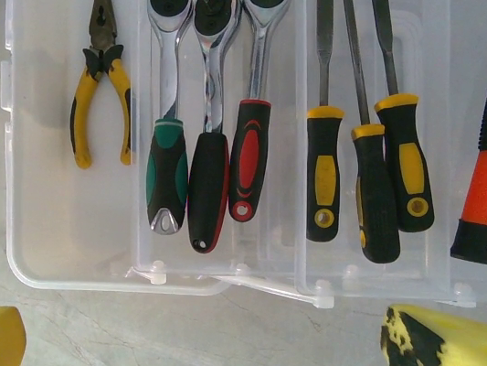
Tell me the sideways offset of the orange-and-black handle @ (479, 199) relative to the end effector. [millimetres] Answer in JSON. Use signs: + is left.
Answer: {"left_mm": -121}
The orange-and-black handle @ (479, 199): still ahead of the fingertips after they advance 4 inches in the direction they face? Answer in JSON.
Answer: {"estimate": false}
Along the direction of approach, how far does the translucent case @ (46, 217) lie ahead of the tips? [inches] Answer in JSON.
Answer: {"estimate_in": 7.2}
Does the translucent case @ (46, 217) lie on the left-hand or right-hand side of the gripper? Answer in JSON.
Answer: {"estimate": "left"}
